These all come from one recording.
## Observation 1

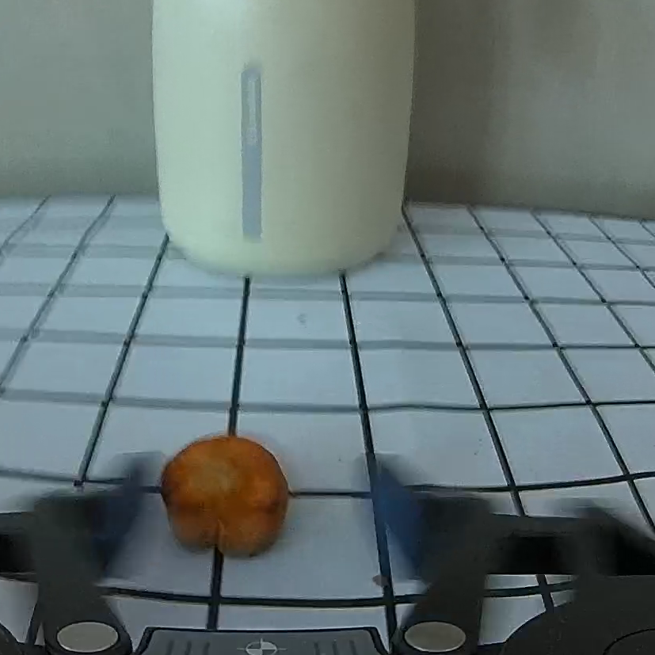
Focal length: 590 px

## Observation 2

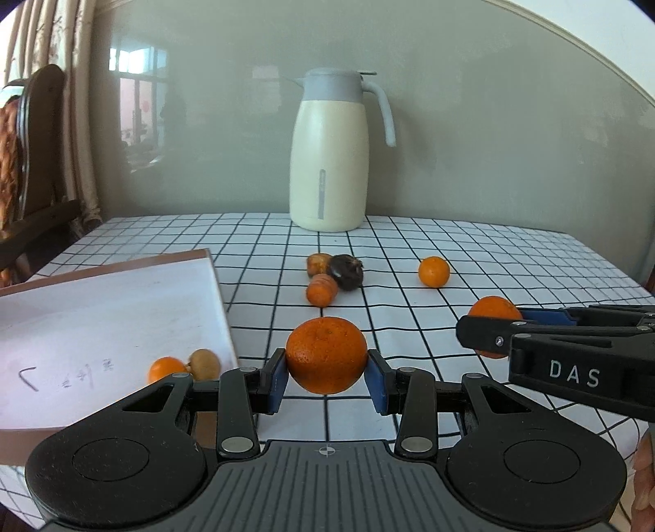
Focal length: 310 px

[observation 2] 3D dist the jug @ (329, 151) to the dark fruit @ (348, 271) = 8.4 inches
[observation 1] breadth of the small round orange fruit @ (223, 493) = 1.4 inches
